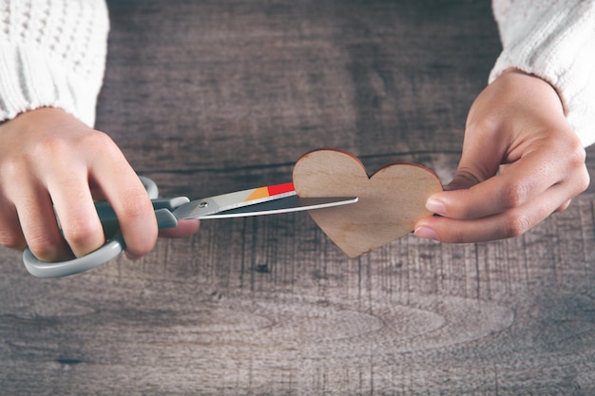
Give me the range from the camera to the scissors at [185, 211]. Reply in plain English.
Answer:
19.5 inches, roughly.
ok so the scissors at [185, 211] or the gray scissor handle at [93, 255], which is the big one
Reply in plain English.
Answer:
That's the scissors.
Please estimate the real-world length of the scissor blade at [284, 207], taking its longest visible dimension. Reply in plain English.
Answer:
Looks like 3.6 inches.
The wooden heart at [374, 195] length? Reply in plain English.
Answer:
3.2 inches.
